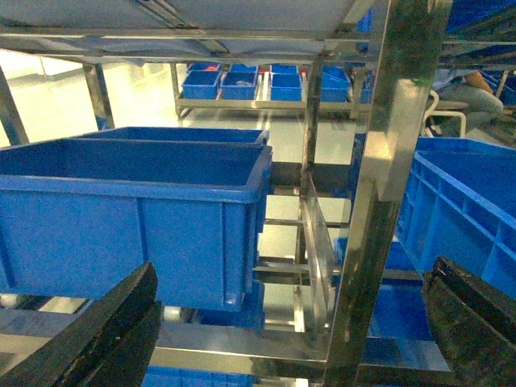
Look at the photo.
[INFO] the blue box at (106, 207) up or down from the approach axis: Down
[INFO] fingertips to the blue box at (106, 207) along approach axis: 10 inches
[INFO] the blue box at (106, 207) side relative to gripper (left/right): Left
